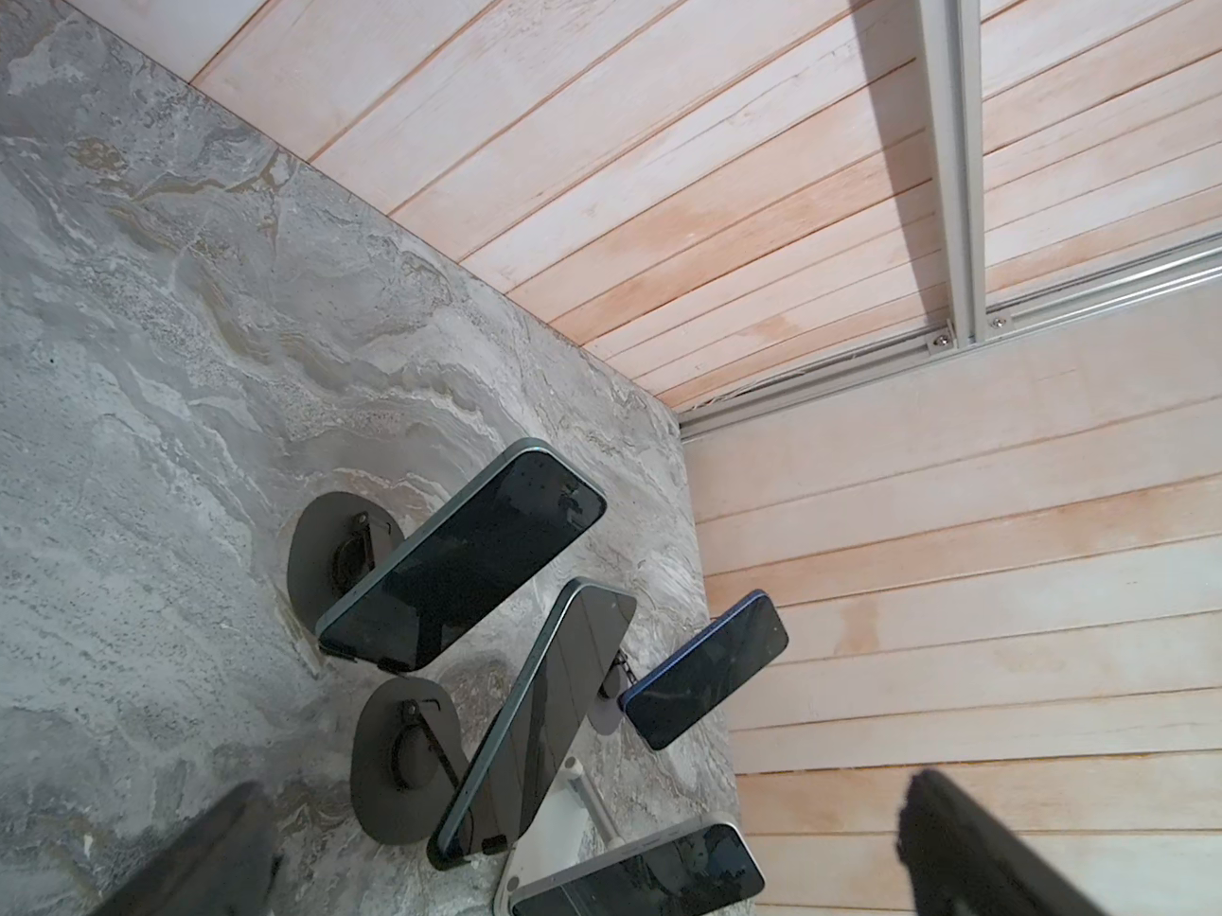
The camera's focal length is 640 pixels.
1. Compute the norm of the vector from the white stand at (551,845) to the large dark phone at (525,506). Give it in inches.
11.3 in
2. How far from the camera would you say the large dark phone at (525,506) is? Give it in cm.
30.2 cm
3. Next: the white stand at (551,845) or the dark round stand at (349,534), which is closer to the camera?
the dark round stand
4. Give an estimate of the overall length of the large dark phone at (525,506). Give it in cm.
14.5 cm
